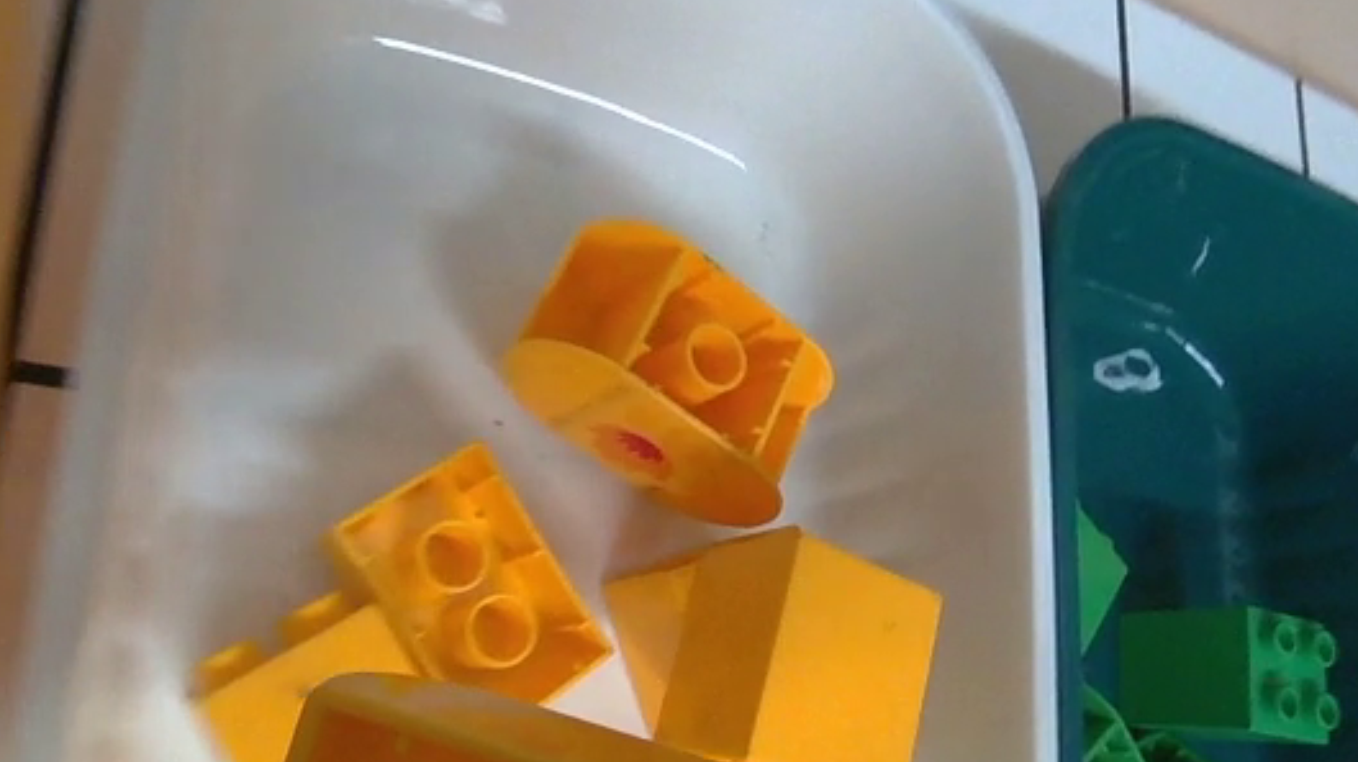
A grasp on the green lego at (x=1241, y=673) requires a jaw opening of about 0.032 metres.
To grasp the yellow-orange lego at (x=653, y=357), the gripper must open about 0.057 metres.
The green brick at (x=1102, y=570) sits 0.264 metres from the camera.
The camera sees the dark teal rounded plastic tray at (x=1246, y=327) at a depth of 0.301 metres.
